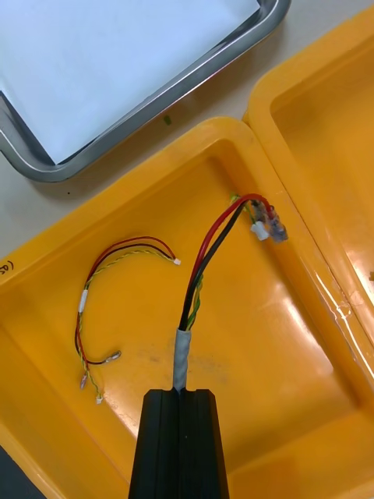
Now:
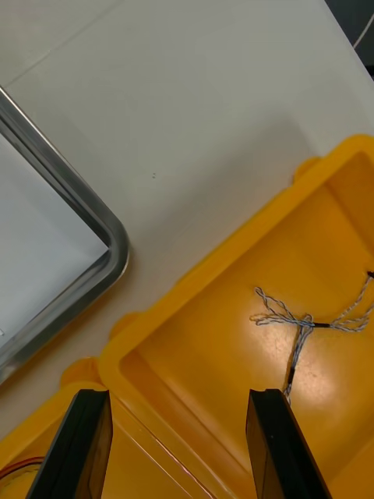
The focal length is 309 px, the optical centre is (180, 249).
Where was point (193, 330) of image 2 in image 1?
[336, 134]
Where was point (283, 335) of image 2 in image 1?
out of view
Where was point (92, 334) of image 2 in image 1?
[222, 116]
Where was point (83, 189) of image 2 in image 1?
out of view
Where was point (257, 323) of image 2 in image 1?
out of view
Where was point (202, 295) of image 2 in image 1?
[356, 90]
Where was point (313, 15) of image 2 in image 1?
out of view
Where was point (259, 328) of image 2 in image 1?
out of view
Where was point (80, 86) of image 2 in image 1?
out of view
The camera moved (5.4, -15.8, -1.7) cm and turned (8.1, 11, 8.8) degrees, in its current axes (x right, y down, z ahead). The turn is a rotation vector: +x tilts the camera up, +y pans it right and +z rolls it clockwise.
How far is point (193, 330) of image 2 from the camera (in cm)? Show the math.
Match in image 1: (336, 134)
Lens distortion: small
Without the rotation = (336, 134) rotated by (-8.1, -11, -8.8) degrees = (249, 172)
Disparity in y = 172 - 330 = -158 px
Pixels from centre = 172 - 249 = -77 px
Depth = (focal length × move down - pixels from centre × move ahead) / disparity = (309 × (-15.8) - (-77) × (-1.7)) / (-158) = (-4882.2 - 130.9) / (-158) = -5013.1 / (-158) = 31.7 cm
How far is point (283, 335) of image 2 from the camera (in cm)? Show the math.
Match in image 1: out of view, so can't triangulate
Depth by eye ≈ 33.5 cm
